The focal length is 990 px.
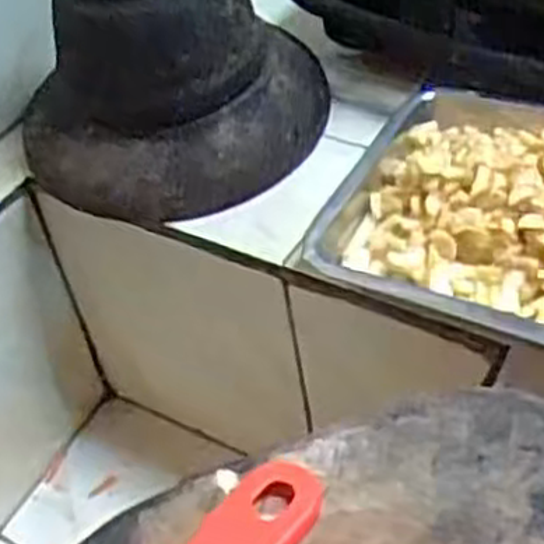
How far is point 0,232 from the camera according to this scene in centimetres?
77.0

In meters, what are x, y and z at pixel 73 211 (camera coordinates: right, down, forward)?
(-0.151, -0.046, 0.766)

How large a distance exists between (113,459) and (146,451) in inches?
1.24

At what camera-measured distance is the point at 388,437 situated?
20.39 inches

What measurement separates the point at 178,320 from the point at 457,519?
38.9 centimetres

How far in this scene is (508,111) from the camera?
0.718m

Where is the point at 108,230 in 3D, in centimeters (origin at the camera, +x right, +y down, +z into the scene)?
(-12.4, -3.3, 76.4)

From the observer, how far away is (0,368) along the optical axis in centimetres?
83.2

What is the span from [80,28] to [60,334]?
0.297 m

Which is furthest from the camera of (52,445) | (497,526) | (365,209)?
(52,445)

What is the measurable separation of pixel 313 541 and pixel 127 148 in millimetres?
348

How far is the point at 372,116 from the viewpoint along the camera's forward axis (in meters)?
0.800

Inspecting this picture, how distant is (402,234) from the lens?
2.116 feet

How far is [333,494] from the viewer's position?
19.51 inches

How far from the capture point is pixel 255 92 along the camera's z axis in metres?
0.723

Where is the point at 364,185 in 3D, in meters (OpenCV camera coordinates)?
(0.065, -0.061, 0.694)

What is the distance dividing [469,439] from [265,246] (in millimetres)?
250

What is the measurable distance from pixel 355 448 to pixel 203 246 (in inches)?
9.95

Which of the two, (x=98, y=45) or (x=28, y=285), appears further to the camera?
(x=28, y=285)

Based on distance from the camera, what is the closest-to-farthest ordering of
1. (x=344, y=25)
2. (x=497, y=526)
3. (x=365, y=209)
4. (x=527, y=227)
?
1. (x=497, y=526)
2. (x=527, y=227)
3. (x=365, y=209)
4. (x=344, y=25)

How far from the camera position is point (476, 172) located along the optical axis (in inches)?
24.93

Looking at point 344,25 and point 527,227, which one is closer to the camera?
point 527,227

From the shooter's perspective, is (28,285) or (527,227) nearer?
(527,227)
